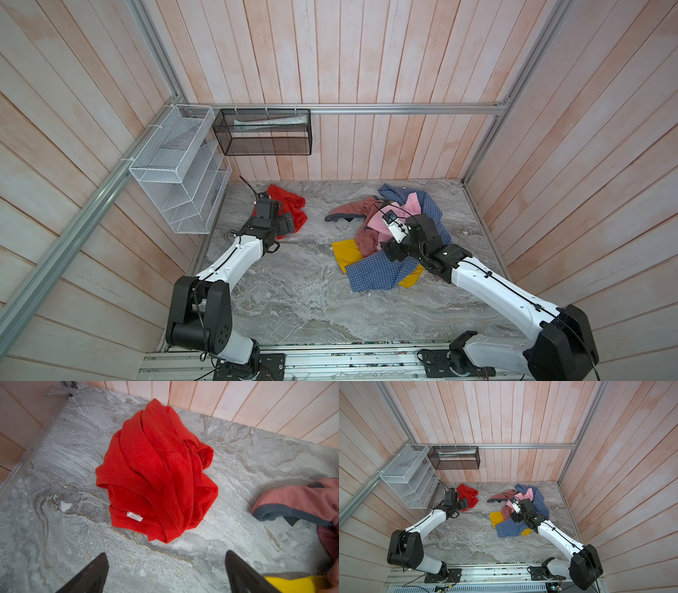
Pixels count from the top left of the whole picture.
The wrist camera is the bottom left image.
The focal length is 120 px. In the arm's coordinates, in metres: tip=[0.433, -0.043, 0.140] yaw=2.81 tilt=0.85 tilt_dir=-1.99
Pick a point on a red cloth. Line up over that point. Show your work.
Red cloth: pixel (156, 469)
Going straight down, the gripper lands at: (157, 548)
Gap right in the image ≈ -0.009 m
Gap up in the image ≈ 0.108 m
Image right, in the arm's axes = (cos(yaw), sin(yaw)) = (cos(2.81), sin(2.81)) = (-0.946, 0.326)
Image up, in the arm's axes = (-sin(yaw), cos(yaw)) = (-0.326, -0.946)
Move = gap right × image right + gap up × image up = -0.009 × (-0.946, 0.326) + 0.108 × (-0.326, -0.946) = (-0.027, -0.105) m
New position = tip + move = (0.433, -0.043) + (-0.027, -0.105) = (0.406, -0.148) m
Distance to move = √((-0.027)² + (-0.105)²) = 0.108 m
Lined up before the move (within 0.02 m)? 0.108 ≥ 0.02, so no
